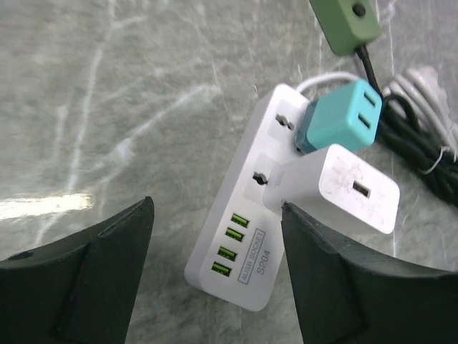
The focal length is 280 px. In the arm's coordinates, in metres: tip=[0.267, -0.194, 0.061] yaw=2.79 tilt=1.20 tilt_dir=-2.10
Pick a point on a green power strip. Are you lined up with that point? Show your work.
Green power strip: at (348, 23)
Going straight down, the gripper lands at: (189, 217)
Error right in the picture: about 0.139 m
Error up in the picture: about 0.194 m
Picture right, in the arm's axes = (cos(yaw), sin(yaw)) = (cos(2.79), sin(2.79)) = (-0.939, 0.344)
Picture up, in the arm's axes = (-sin(yaw), cos(yaw)) = (-0.344, -0.939)
Move = error right * picture right + error up * picture up = 0.139 * (-0.939, 0.344) + 0.194 * (-0.344, -0.939) = (-0.197, -0.134) m
New position = tip + move = (0.267, -0.194) + (-0.197, -0.134) = (0.070, -0.328) m
Length of the move = sqrt((-0.197)^2 + (-0.134)^2) = 0.238 m
Lined up (within 0.02 m)? 0.238 >= 0.02, so no
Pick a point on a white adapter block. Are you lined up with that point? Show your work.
White adapter block: at (240, 279)
Going straight down, the gripper lands at: (189, 217)
Error right in the picture: about 0.026 m
Error up in the picture: about -0.038 m
Picture right, in the arm's axes = (cos(yaw), sin(yaw)) = (cos(2.79), sin(2.79)) = (-0.939, 0.344)
Picture up, in the arm's axes = (-sin(yaw), cos(yaw)) = (-0.344, -0.939)
Move = error right * picture right + error up * picture up = 0.026 * (-0.939, 0.344) + (-0.038) * (-0.344, -0.939) = (-0.011, 0.045) m
New position = tip + move = (0.267, -0.194) + (-0.011, 0.045) = (0.256, -0.149) m
Length of the move = sqrt((-0.011)^2 + 0.045^2) = 0.046 m
Lined up (within 0.02 m)? 0.046 >= 0.02, so no
